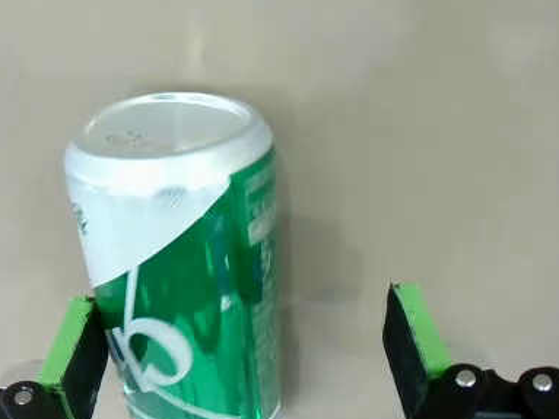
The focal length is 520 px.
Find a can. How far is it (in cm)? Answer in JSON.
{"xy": [168, 170], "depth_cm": 11.6}
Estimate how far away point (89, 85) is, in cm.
16.6
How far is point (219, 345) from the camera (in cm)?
13.0
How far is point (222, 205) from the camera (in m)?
0.12
